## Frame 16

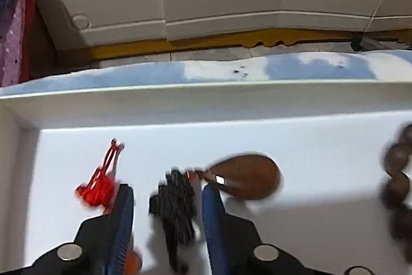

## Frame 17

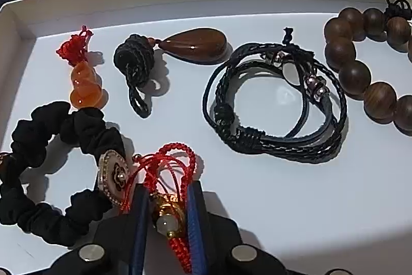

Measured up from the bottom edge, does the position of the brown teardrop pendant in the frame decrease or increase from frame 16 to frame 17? Increase
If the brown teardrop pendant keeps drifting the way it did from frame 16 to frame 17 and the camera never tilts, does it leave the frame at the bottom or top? Top
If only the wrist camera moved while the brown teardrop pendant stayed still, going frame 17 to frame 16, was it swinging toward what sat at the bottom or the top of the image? The top
